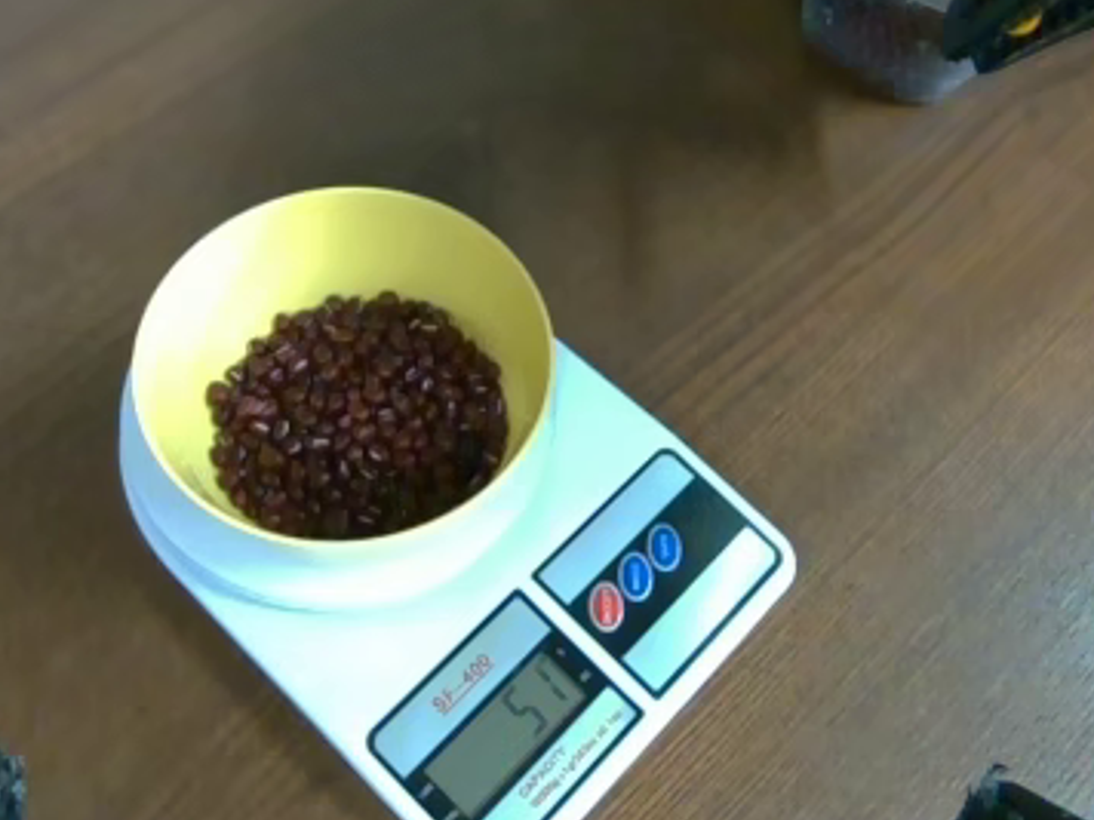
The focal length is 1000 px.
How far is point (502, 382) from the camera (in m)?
0.322
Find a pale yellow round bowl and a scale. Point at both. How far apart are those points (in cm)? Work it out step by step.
Pale yellow round bowl: at (321, 244), depth ≈ 32.0 cm
Scale: at (490, 692), depth ≈ 30.8 cm
Difference across the image ≈ 15.1 cm
Depth difference = 32.0 - 30.8 = 1.2 cm
Total distance = √(difference across the image² + depth difference²) = √(15.1² + 1.2²) = 15.1 cm
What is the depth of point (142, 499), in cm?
30.8
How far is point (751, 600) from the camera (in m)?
0.329
